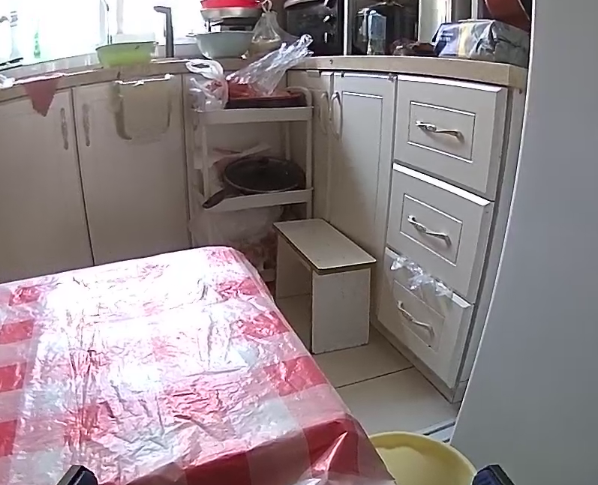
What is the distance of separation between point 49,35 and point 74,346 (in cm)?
180.1

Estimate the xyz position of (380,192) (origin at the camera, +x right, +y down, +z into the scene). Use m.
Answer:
(0.210, -0.135, 1.200)

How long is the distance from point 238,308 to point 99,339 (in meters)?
0.191

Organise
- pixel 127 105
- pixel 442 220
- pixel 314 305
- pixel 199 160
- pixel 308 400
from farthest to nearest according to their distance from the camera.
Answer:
1. pixel 199 160
2. pixel 127 105
3. pixel 314 305
4. pixel 442 220
5. pixel 308 400

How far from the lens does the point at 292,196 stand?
1.538 metres

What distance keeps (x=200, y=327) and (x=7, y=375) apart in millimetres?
257

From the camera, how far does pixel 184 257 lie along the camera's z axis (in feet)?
2.565

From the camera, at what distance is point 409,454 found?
2.061 ft

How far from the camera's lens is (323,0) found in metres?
1.609

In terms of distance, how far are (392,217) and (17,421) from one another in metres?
0.960

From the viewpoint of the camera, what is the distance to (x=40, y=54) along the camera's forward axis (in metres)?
1.720

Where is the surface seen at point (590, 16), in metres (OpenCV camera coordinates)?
(0.355, -0.303, 0.443)

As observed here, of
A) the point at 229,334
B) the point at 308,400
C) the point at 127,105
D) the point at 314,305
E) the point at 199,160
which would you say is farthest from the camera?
the point at 199,160

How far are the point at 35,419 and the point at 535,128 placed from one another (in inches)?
27.65

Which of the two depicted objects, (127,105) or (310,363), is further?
(127,105)

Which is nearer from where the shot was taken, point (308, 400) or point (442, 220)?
point (308, 400)

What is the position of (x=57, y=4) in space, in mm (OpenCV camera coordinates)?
(-1025, -1125, 1665)

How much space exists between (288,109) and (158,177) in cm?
50.4

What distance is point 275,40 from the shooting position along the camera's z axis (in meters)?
1.607

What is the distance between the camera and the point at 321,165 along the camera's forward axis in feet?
4.886

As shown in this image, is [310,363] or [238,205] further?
[238,205]

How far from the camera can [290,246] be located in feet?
4.556

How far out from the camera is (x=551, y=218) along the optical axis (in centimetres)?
55.9
